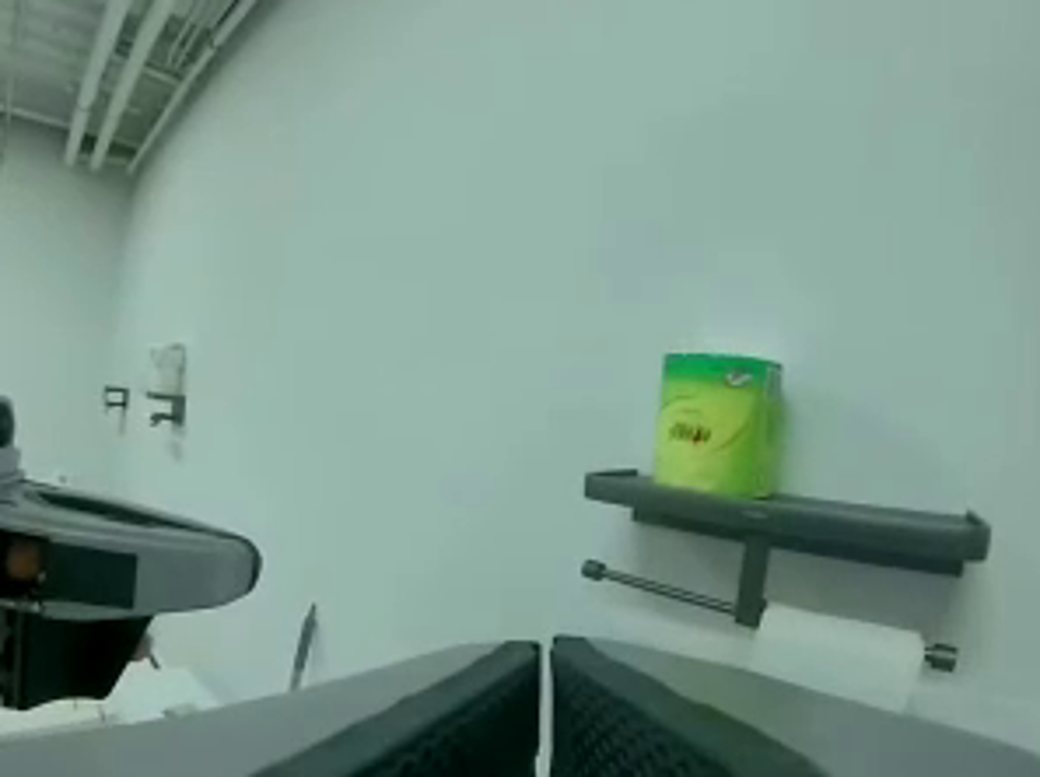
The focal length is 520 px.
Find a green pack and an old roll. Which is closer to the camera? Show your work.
Green pack: at (716, 421), depth ≈ 36.2 cm
Old roll: at (838, 659), depth ≈ 28.2 cm
Depths: 28.2 < 36.2
Closer to the camera: old roll
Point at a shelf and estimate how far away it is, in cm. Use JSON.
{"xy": [786, 519], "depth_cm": 31.8}
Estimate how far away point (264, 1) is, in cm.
163.0
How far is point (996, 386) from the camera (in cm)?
31.5
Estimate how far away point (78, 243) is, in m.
2.749
